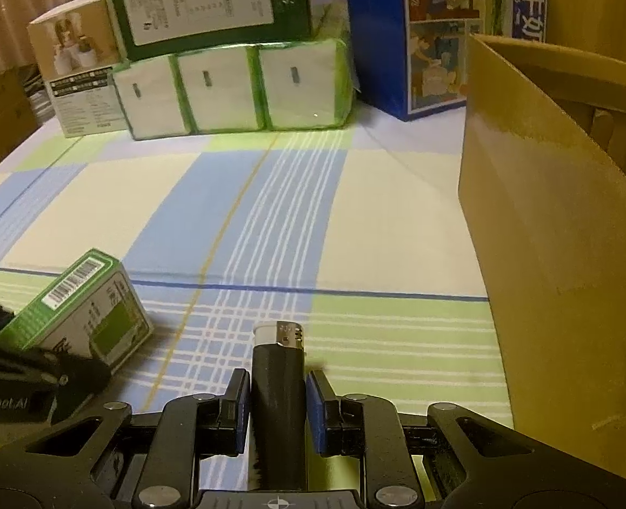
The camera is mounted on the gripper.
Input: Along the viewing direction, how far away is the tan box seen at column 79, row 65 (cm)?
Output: Somewhere near 40.8 cm.
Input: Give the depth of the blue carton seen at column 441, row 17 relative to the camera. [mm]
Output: 355 mm or so.
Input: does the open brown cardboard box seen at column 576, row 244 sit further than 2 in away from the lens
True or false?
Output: True
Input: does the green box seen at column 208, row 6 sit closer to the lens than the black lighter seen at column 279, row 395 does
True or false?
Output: False
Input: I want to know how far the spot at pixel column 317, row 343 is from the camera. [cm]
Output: That's 21.9 cm.
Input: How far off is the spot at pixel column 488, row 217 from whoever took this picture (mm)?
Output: Looks like 228 mm.
